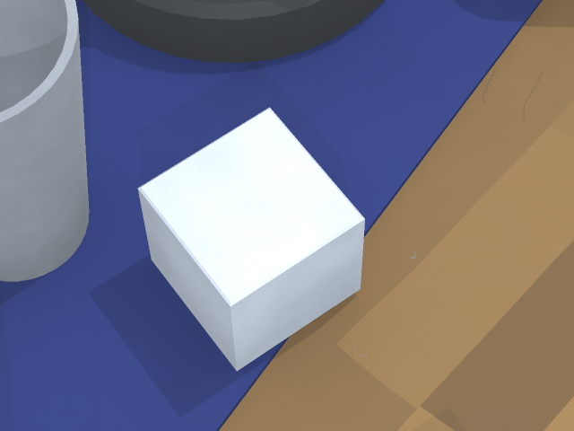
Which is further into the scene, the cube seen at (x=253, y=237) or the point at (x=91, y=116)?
The point at (x=91, y=116)
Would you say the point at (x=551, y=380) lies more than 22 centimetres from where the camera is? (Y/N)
Y
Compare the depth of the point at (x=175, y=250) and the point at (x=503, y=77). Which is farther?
The point at (x=503, y=77)
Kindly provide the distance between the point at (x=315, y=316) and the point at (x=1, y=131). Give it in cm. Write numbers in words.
Fourteen centimetres
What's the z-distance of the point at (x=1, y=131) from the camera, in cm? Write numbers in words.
Forty-four centimetres
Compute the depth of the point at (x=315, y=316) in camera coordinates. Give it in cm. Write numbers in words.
Fifty-two centimetres
